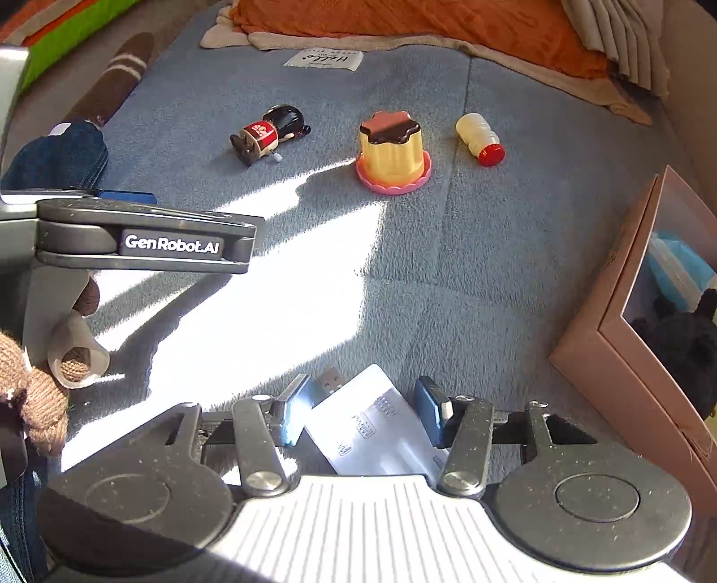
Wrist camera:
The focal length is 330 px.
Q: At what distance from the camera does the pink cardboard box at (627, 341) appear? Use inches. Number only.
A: 4.7
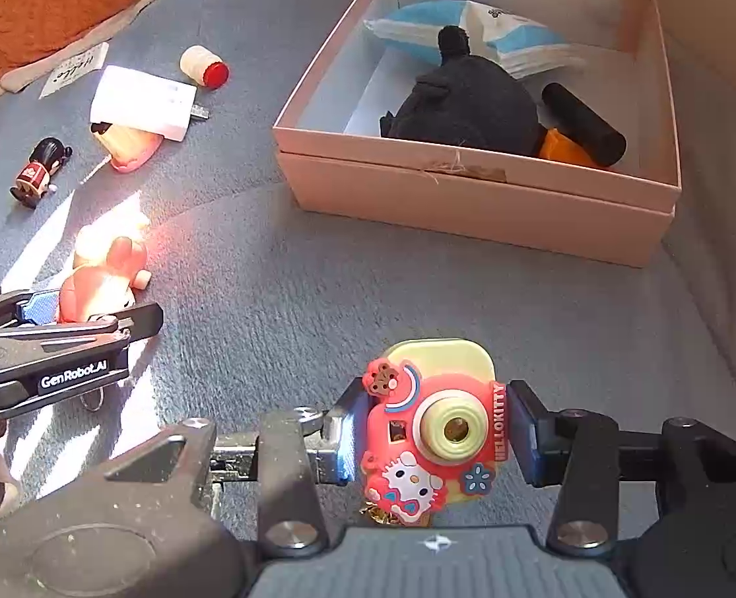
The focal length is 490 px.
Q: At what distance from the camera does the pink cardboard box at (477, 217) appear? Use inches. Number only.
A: 9.3
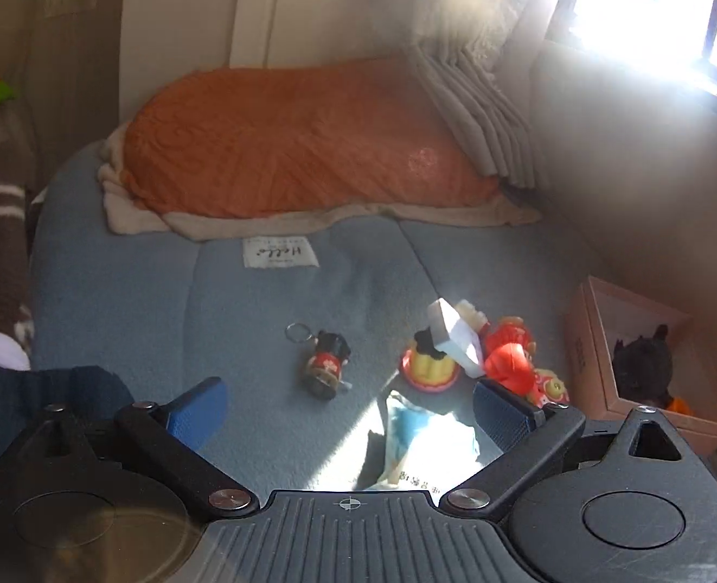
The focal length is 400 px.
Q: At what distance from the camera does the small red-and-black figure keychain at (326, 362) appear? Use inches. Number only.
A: 12.8
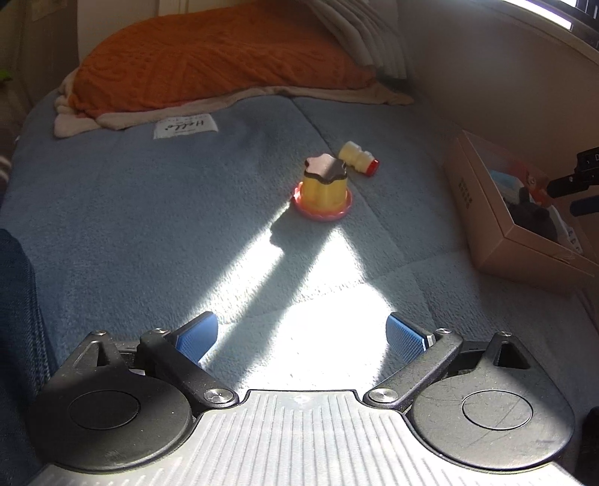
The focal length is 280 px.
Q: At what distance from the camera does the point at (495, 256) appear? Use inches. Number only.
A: 8.4
